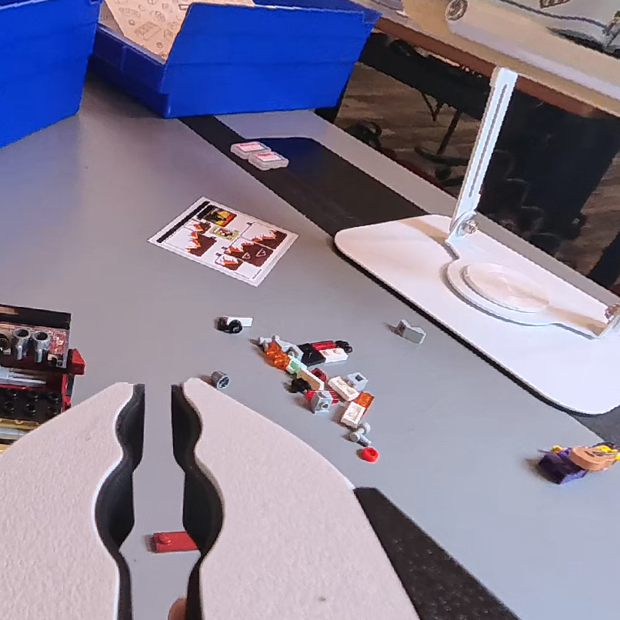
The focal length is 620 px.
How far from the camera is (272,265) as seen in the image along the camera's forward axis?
0.458 meters

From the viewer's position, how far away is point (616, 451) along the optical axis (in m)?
0.358

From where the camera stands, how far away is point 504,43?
436 mm

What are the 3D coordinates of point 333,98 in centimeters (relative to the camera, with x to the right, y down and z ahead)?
(1.1, -24.1, 83.2)

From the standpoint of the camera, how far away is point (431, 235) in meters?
0.574

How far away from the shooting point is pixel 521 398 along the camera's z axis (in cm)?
41.0

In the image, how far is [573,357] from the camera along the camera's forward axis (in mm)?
468

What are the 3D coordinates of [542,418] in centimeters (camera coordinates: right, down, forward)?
(12.8, 6.9, 40.0)

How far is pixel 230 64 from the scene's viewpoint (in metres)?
0.666

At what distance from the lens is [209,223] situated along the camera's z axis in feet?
1.589

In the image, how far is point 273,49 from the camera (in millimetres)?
697
